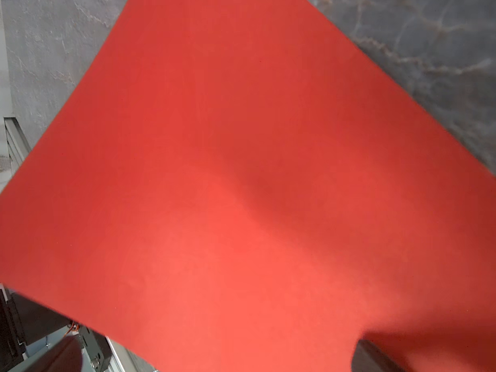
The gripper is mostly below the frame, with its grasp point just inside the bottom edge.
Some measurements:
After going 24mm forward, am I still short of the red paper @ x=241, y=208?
Yes.
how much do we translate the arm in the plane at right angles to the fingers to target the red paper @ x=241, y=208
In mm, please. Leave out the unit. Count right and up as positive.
[11, 33]
